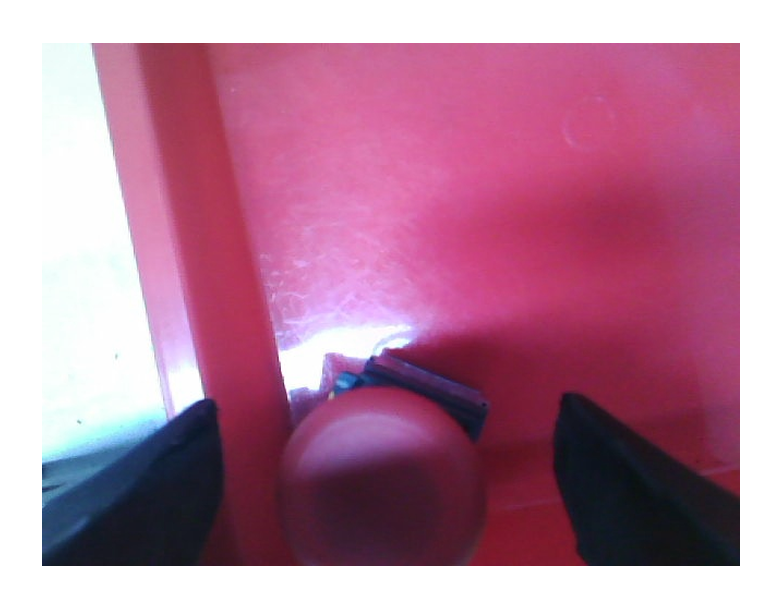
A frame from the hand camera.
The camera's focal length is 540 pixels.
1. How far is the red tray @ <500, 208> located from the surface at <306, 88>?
~7.7 cm
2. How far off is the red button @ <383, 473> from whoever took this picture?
~9.7 cm
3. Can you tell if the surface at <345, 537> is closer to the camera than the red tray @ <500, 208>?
yes
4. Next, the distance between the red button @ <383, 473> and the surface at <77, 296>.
~14.9 cm
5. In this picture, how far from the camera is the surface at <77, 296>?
~19.3 cm
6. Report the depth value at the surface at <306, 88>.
~18.3 cm
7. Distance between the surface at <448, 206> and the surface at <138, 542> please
~12.9 cm
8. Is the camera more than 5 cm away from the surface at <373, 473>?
yes
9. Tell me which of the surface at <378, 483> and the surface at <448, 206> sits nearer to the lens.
the surface at <378, 483>
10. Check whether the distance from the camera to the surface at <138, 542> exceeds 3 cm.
yes
